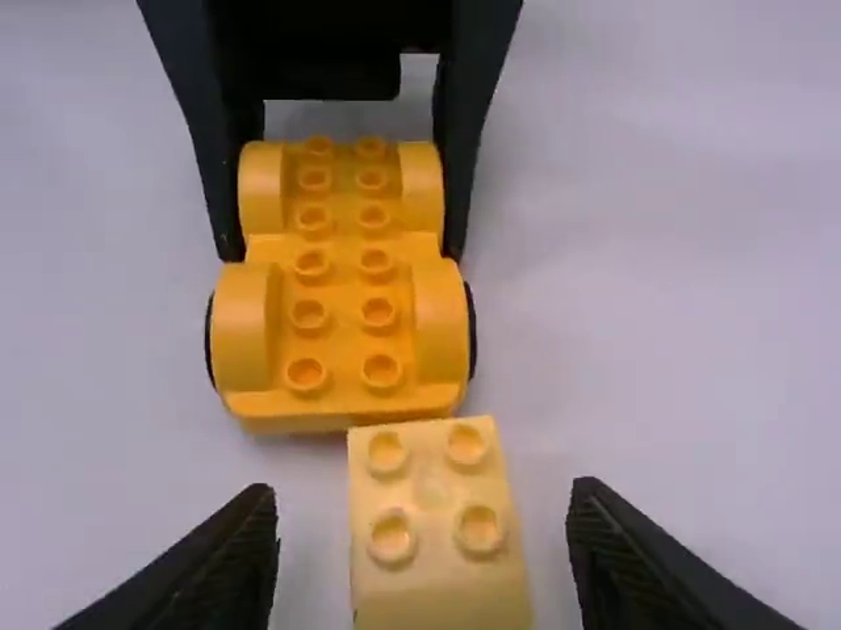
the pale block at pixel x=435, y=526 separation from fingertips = 0.003 m.
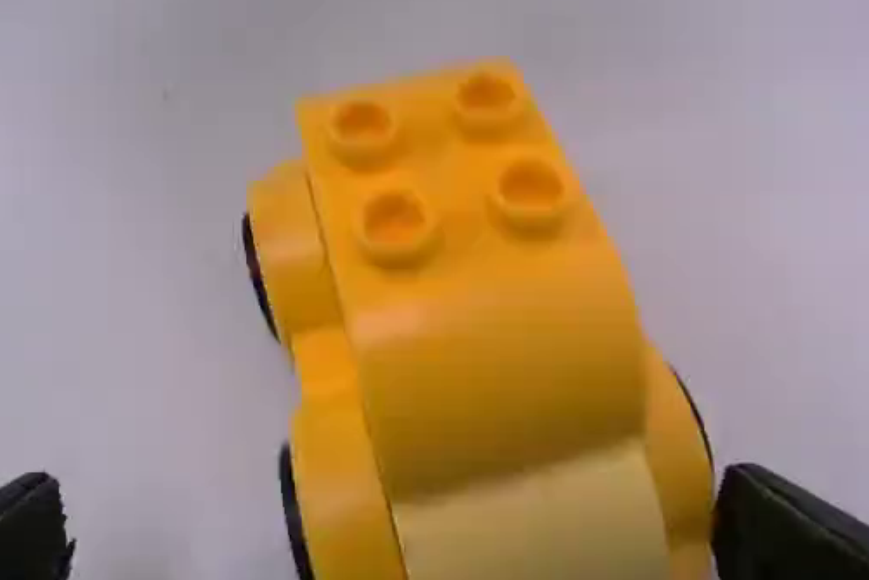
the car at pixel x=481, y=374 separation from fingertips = 0.029 m.
